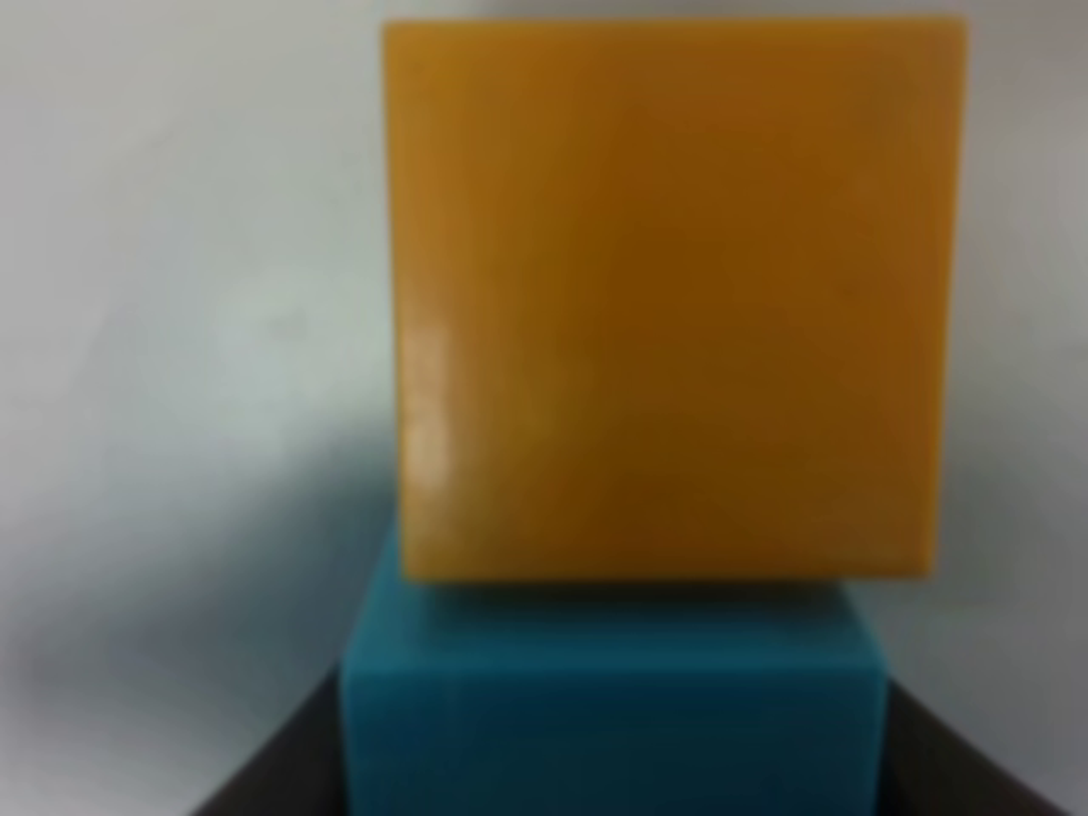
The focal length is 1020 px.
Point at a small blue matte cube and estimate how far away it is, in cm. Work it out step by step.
Pixel: (612, 716)
Opposite edges: (342, 675), (884, 675)
Span in the image = 884 - 342 = 542 px
Real span: about 4.1 cm
Depth = focal length * real span / span in the image = 1020 * 4.1 / 542 = 7.7 cm
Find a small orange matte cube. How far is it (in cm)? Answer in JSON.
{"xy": [672, 298], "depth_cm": 7.7}
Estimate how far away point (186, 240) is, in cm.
11.3
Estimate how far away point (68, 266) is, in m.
0.114
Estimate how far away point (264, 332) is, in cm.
11.5
